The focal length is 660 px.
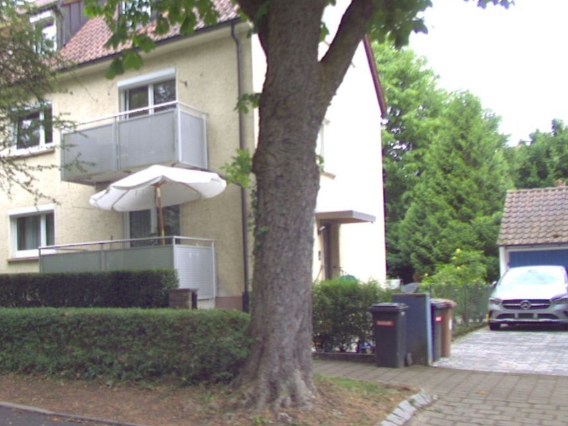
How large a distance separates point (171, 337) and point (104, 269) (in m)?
7.06

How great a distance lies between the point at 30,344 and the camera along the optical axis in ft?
28.4

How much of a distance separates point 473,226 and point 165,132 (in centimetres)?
1483

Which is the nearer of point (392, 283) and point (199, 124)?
point (392, 283)

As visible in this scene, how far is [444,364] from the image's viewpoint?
10.6m

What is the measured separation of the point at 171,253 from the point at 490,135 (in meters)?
17.7

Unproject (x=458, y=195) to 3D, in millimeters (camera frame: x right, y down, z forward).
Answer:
(6146, -583, 26355)

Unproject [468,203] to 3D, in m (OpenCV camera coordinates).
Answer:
(6.51, -0.27, 26.40)

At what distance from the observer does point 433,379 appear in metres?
9.04

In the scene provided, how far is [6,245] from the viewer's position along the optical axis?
59.1ft

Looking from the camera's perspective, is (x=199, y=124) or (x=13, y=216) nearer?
(x=199, y=124)

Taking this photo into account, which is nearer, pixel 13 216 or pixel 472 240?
pixel 13 216

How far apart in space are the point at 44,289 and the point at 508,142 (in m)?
25.4

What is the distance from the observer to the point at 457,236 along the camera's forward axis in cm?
2526

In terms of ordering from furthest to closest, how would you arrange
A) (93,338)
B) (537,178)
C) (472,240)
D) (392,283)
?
(537,178) > (472,240) > (392,283) > (93,338)

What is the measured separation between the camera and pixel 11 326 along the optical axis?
8661mm

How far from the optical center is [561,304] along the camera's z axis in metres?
16.6

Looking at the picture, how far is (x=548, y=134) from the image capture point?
3538 centimetres

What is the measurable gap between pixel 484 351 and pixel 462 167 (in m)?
14.9

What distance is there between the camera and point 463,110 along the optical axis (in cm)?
2771

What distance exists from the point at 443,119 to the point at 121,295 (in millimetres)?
21580

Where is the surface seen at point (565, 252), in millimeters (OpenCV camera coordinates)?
(8083, 1211, 21841)

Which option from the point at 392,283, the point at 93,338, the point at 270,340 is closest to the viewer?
the point at 270,340
